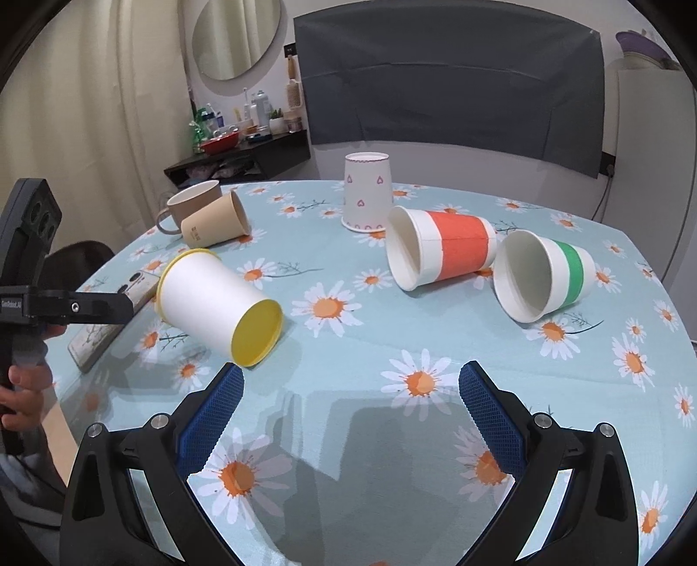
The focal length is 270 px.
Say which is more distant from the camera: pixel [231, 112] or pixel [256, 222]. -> Farther: pixel [231, 112]
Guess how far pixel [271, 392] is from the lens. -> Maybe 16.9 centimetres.
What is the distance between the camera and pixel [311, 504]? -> About 11.0 centimetres from the camera.
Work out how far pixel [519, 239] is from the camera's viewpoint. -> Close to 18.7 centimetres.
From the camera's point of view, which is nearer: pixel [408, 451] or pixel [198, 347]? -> pixel [408, 451]
